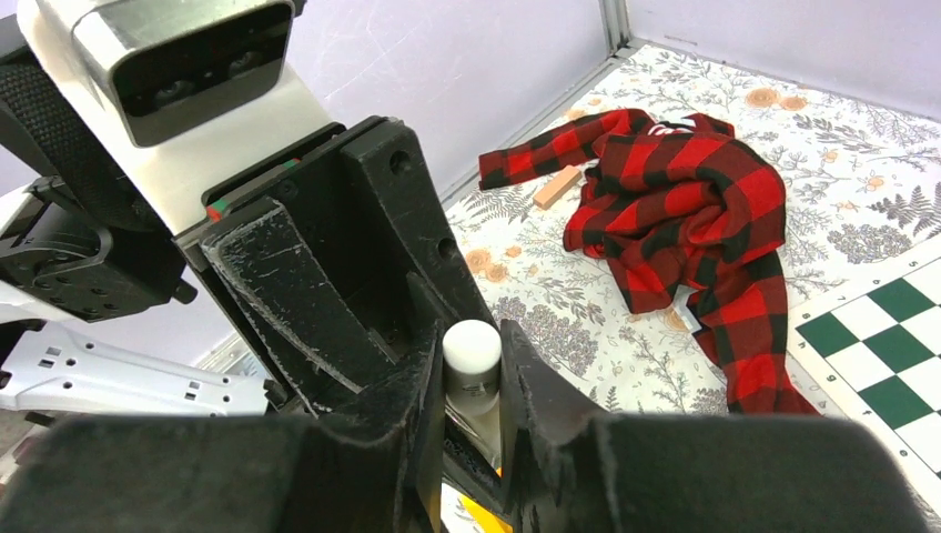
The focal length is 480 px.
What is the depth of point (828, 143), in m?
0.576
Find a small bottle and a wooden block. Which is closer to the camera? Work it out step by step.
Small bottle: pixel (472, 338), depth: about 12.5 cm
Wooden block: pixel (557, 188), depth: about 67.9 cm
Compare the depths: 12.5 < 67.9
Closer: small bottle
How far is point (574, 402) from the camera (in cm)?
8.3
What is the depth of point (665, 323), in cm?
52.3
